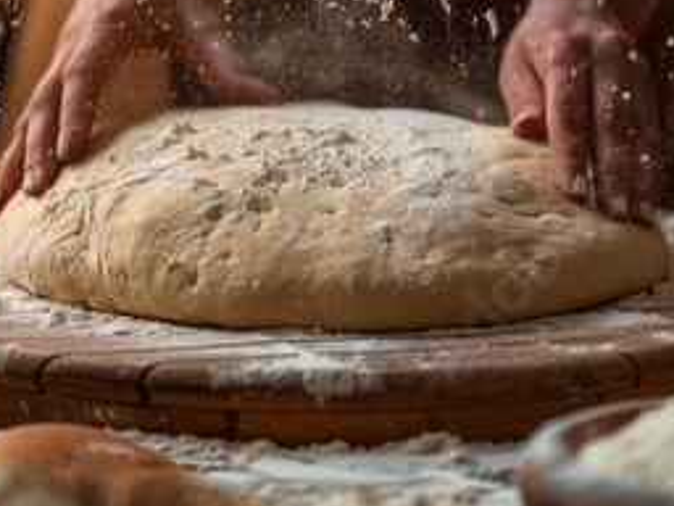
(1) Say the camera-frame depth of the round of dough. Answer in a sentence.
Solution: The distance from the camera to the round of dough is 1.56 m.
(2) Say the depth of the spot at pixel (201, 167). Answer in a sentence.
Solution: The distance from the camera to the spot at pixel (201, 167) is 1.62 m.
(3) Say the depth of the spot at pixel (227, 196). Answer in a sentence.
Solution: The distance from the camera to the spot at pixel (227, 196) is 1.59 m.
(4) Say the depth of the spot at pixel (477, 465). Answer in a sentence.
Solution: The distance from the camera to the spot at pixel (477, 465) is 1.41 m.
